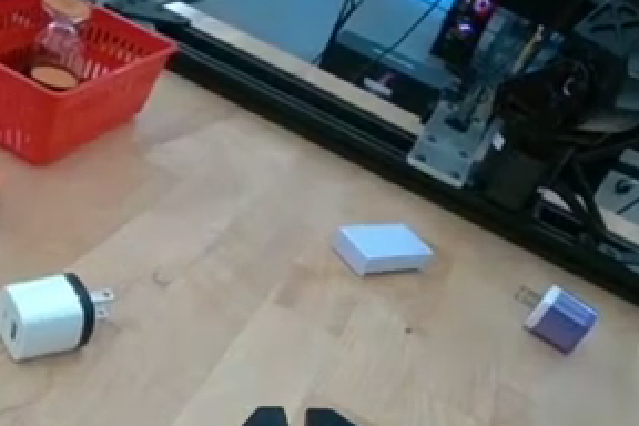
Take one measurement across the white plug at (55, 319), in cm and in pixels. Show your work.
Real size ≈ 3.3 cm
Edge pixels: (47, 278), (63, 352)
Size in pixels = sqrt((63 - 47)^2 + (352 - 278)^2) = 76 px
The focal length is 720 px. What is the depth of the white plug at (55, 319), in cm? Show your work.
Distance from the camera = focal length * real size / size in pixels = 720 * 3.3 / 76 = 31.3 cm
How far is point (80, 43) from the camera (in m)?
0.509
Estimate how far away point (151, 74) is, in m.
0.501
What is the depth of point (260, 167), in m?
0.532
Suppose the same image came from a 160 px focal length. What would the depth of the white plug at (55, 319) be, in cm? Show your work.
Distance from the camera = focal length * real size / size in pixels = 160 * 3.3 / 76 = 6.9 cm
